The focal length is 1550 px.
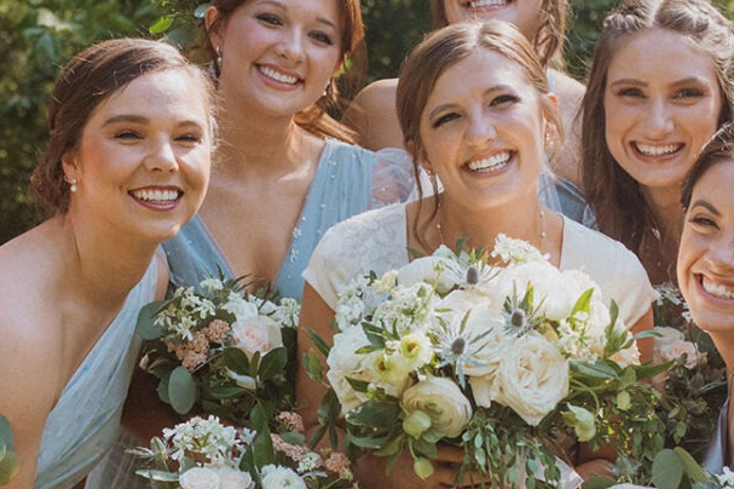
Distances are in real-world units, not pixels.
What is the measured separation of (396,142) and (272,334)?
5.59 ft

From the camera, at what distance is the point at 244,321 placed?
162 inches

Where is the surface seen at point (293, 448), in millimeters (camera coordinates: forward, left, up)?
(3591, 172, -475)

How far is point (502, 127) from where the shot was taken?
4.13 m

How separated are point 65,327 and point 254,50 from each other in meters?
1.37

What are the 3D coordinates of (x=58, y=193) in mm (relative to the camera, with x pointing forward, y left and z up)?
(3973, 795, 132)

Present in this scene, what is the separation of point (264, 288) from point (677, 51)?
4.71 feet

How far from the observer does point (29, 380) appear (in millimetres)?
3601

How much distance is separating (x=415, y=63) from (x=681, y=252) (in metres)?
0.94

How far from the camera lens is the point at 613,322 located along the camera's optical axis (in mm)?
3581

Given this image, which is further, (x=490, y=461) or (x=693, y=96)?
(x=693, y=96)

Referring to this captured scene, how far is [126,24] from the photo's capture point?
8.28 meters

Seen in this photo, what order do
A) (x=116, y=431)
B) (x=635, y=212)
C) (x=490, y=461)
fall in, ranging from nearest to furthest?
(x=490, y=461) < (x=116, y=431) < (x=635, y=212)

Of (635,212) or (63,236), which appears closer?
(63,236)

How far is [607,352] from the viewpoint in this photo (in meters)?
3.53

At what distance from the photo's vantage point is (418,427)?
3.32 meters

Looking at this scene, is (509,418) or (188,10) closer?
(509,418)

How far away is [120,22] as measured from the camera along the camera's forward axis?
845 cm

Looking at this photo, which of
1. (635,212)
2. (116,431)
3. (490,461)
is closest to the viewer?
(490,461)

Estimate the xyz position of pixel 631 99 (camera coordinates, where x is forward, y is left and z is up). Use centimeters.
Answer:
(479, -80, 44)

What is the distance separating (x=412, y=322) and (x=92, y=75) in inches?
43.7

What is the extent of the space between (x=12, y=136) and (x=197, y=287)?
11276 millimetres

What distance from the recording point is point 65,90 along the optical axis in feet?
13.1
